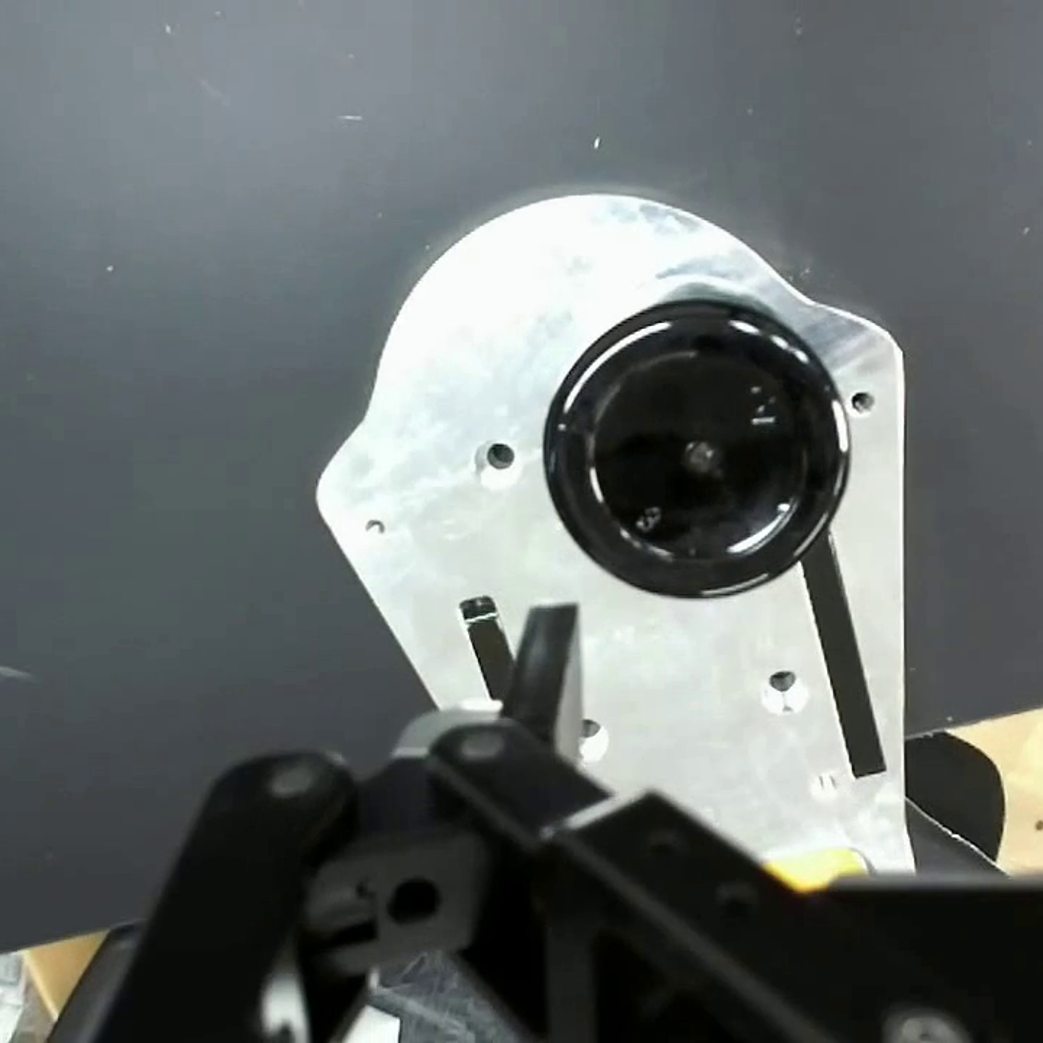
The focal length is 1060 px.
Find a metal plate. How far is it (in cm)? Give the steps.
Location: (443, 523)
Edge pixels: (377, 372), (901, 618)
Apparent size = √((901 - 377)² + (618 - 372)²) = 579 px
Physical size ≈ 19.3 cm
Distance = focal length × physical size / apparent size = 1060 × 19.3 / 579 = 35.3 cm
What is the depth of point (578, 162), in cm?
33.1
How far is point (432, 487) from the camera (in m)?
0.347
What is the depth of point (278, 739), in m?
0.394
